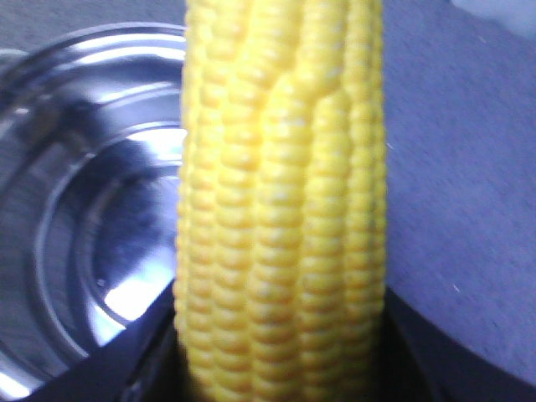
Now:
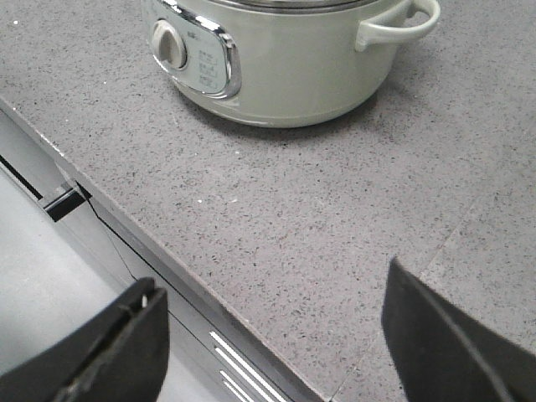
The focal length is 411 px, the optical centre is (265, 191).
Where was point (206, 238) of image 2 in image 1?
out of view
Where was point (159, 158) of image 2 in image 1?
out of view
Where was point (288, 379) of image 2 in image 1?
out of view
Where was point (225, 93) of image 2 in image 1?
out of view
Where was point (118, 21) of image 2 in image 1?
out of view
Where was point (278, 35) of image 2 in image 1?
out of view
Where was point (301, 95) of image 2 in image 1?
out of view
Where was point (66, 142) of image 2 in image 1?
out of view
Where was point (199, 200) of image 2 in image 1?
out of view
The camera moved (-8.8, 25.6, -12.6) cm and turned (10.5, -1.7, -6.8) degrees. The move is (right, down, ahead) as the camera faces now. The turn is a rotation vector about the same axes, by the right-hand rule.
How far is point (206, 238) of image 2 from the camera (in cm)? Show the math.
Match in image 1: out of view, so can't triangulate
Depth ~ 33.7 cm
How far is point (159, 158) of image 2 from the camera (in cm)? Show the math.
Match in image 1: out of view, so can't triangulate
Depth ~ 38.2 cm
